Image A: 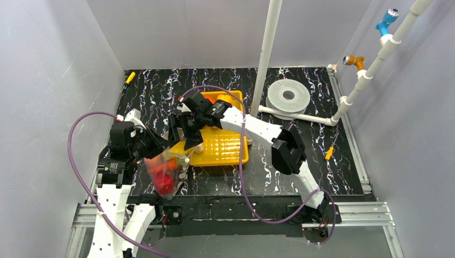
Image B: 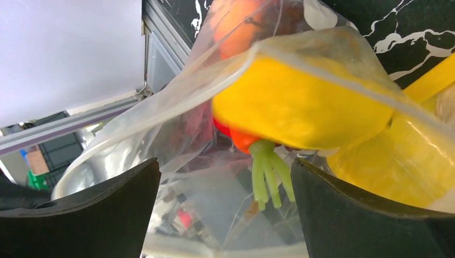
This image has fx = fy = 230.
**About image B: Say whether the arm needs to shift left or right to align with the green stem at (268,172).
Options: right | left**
right

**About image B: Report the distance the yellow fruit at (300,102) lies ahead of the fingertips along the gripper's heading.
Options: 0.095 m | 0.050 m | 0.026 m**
0.026 m

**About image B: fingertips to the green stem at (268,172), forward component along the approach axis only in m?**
0.013 m

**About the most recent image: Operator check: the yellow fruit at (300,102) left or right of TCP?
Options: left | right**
right

